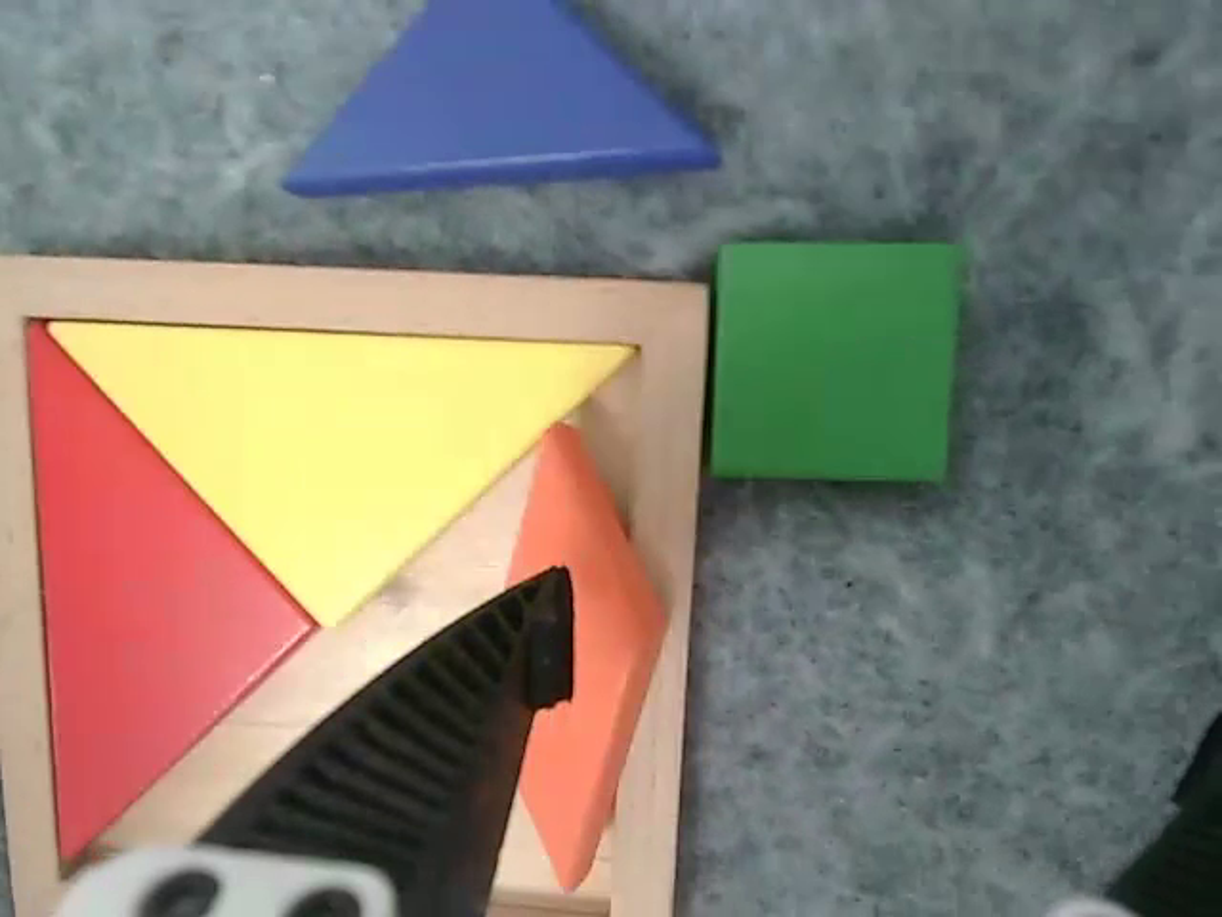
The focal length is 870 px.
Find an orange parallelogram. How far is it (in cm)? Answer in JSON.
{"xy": [602, 633], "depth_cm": 13.8}
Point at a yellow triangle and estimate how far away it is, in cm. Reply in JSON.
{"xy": [327, 440], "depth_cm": 14.7}
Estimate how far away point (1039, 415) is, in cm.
13.9
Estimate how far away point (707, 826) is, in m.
0.16
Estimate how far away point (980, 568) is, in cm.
14.3
